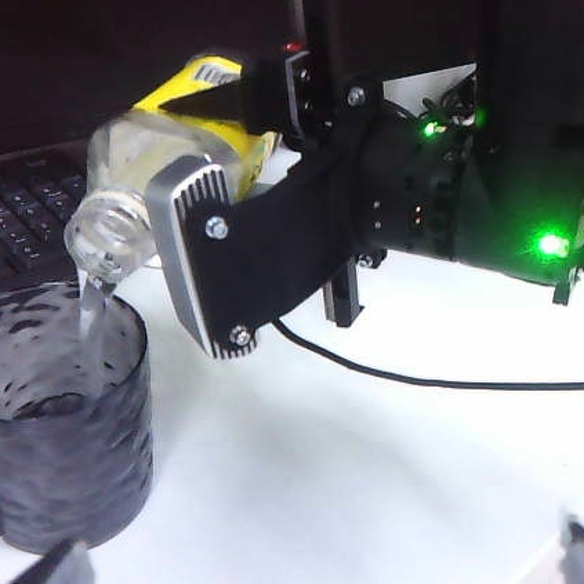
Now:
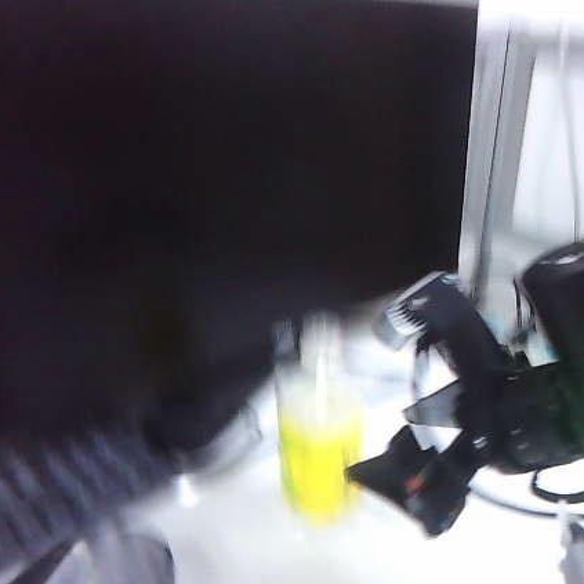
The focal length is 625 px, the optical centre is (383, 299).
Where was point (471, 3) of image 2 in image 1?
out of view
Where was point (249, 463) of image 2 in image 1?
hidden
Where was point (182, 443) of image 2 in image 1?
hidden
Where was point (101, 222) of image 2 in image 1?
out of view
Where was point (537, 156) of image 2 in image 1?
out of view
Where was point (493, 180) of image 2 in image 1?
out of view
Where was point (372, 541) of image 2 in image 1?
[384, 342]
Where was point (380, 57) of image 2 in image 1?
out of view
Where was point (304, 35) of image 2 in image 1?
out of view
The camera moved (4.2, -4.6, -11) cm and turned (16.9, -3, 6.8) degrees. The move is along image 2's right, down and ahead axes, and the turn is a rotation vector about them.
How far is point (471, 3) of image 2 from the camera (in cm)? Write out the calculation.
Same point in image 1: out of view, so can't triangulate
Estimated depth ≈ 62.1 cm
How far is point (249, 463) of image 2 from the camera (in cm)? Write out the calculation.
Same point in image 1: hidden, so can't triangulate
Estimated depth ≈ 58.1 cm
